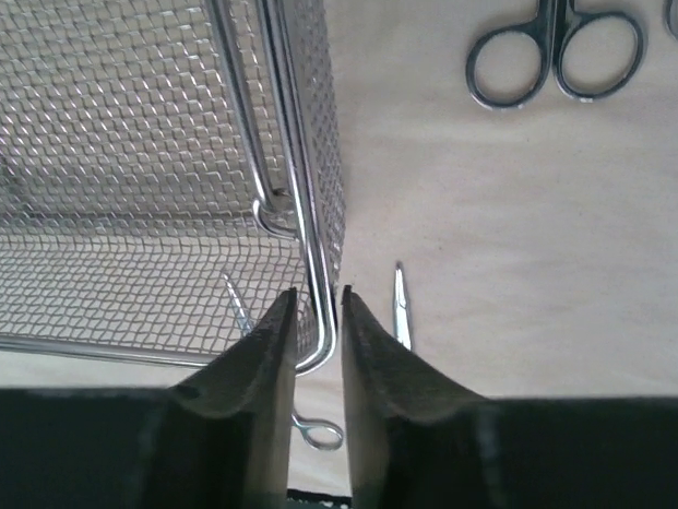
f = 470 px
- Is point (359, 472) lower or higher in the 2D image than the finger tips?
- In the 2D image, point (359, 472) appears lower than the finger tips.
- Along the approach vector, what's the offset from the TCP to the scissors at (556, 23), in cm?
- Around 6.3 centimeters forward.
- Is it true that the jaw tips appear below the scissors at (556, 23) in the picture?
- Yes.
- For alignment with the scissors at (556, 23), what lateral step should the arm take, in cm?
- 7.3 centimeters right, approximately.
